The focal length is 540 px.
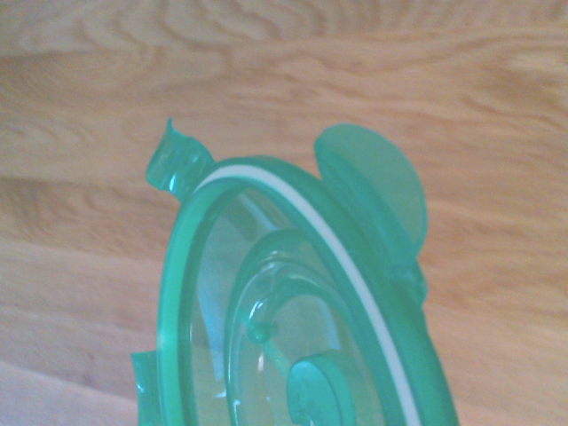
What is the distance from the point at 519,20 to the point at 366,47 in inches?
2.92

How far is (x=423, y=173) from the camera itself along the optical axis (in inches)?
11.02

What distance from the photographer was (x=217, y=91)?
33.2 cm

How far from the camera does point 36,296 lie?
0.41 meters

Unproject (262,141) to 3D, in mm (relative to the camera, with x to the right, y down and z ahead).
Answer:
(-14, -40, 320)

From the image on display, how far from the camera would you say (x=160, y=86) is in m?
0.35

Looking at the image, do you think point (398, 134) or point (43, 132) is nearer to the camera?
point (398, 134)

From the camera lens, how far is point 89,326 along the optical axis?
15.28 inches

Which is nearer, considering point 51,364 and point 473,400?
point 473,400

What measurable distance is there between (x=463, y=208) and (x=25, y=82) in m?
0.33

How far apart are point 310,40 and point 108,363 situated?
0.847 ft

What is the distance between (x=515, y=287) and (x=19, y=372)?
366mm

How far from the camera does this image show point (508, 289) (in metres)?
0.27

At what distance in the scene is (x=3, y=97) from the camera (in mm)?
420

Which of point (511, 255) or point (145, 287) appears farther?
point (145, 287)

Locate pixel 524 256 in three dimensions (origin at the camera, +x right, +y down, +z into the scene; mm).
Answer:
(115, 24, 262)

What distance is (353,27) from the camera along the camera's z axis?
0.29 m

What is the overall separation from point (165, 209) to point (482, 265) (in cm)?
19.8

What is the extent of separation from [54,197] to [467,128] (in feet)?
0.95

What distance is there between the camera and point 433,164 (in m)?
0.28

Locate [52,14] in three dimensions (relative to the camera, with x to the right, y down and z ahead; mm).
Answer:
(-170, -141, 396)
